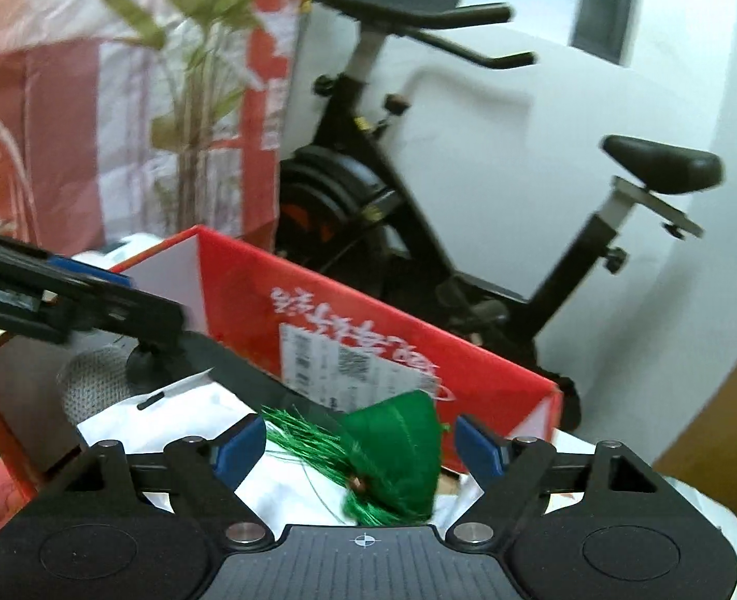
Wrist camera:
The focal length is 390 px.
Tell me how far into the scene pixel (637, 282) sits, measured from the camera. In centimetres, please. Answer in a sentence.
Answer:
It's 86.2 cm away.
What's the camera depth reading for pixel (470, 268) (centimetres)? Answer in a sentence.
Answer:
The camera is 107.7 cm from pixel (470, 268).
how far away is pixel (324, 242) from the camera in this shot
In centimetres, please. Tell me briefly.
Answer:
91.2 cm or so.
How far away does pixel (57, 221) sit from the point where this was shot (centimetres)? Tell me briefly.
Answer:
Depth: 40.3 cm.
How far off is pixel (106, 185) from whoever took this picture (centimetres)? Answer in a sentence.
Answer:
Its depth is about 45.7 cm.
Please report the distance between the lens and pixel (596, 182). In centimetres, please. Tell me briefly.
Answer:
About 81.9 cm.
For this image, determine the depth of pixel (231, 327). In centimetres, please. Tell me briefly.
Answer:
Depth: 33.1 cm.
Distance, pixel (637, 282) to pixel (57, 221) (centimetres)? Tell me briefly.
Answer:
125.0 cm
